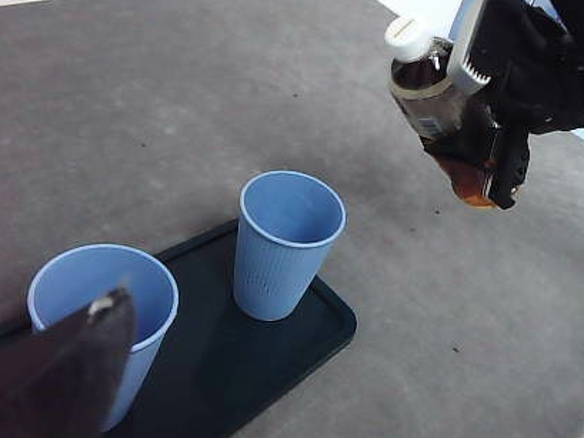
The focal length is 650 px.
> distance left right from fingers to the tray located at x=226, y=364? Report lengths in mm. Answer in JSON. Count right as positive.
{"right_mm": -115}
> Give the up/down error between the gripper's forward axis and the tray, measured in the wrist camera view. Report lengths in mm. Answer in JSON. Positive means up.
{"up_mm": -267}
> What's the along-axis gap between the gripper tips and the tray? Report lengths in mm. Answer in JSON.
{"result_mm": 313}
